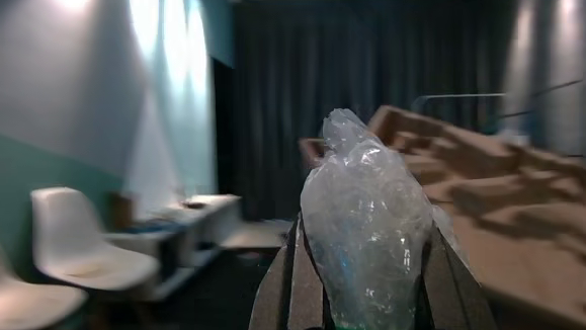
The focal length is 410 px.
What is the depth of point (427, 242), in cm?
7.9
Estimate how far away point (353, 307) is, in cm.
7.2
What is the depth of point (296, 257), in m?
0.079
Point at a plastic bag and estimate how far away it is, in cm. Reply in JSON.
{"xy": [369, 216], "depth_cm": 7.9}
